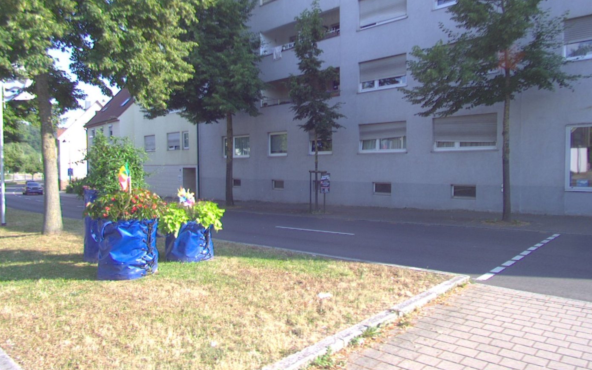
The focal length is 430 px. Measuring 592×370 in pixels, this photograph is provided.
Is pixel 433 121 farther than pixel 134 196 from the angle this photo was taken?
Yes

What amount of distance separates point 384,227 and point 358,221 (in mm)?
2146

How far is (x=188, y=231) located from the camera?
6.84m

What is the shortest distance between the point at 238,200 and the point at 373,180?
970 cm

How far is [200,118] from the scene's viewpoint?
23.9m

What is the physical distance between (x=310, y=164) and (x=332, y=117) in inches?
151

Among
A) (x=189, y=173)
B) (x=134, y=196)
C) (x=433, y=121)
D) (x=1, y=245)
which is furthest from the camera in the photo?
(x=189, y=173)

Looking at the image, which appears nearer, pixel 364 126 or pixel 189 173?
pixel 364 126

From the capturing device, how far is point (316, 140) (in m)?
21.4

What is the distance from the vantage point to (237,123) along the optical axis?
1002 inches

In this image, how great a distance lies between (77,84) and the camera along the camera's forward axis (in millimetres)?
12016

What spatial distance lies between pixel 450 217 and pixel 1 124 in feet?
50.8

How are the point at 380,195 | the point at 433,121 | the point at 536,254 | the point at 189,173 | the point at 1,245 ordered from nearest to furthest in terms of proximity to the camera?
the point at 536,254
the point at 1,245
the point at 433,121
the point at 380,195
the point at 189,173

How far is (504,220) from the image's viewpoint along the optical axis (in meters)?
13.7

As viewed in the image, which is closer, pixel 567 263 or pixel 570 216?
pixel 567 263

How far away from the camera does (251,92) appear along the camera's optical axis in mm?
18864

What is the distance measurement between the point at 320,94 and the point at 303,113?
1077 millimetres

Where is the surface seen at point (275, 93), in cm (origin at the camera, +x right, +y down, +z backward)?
(-119, -518, -2487)

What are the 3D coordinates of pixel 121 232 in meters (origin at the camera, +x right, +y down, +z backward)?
(-2.30, 0.60, -5.61)

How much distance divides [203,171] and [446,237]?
20.1m

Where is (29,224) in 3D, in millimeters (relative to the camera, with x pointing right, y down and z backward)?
(-8941, 1308, -14269)

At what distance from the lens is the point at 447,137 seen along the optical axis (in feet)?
54.6

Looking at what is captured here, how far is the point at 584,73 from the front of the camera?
1336cm
